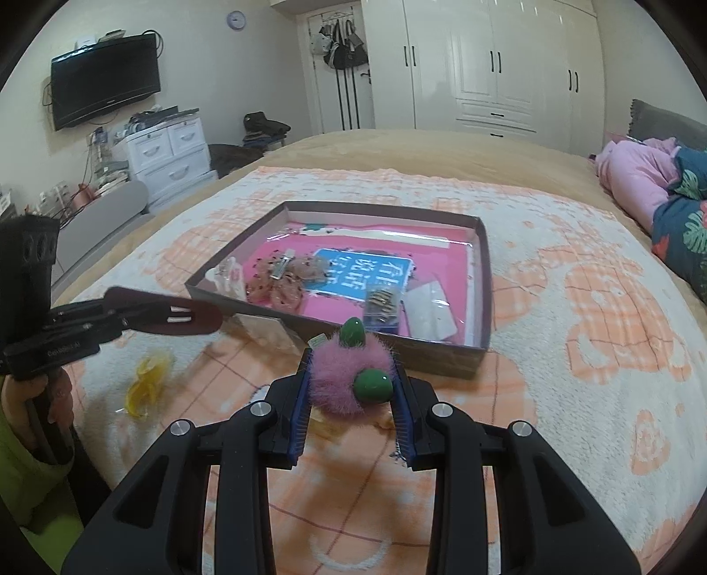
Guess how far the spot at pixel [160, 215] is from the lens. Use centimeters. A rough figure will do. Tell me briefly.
The spot at pixel [160, 215] is at a depth of 61 centimeters.
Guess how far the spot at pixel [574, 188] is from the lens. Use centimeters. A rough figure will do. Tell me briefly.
The spot at pixel [574, 188] is at a depth of 56 centimeters.
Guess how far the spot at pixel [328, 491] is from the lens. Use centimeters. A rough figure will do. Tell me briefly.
The spot at pixel [328, 491] is at a depth of 13 centimeters.
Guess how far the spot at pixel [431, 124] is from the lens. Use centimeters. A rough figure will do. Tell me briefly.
The spot at pixel [431, 124] is at a depth of 214 centimeters.
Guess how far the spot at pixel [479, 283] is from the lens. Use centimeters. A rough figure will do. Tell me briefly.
The spot at pixel [479, 283] is at a depth of 26 centimeters.
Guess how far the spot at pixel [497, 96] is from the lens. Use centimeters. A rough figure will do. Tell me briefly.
The spot at pixel [497, 96] is at a depth of 172 centimeters.
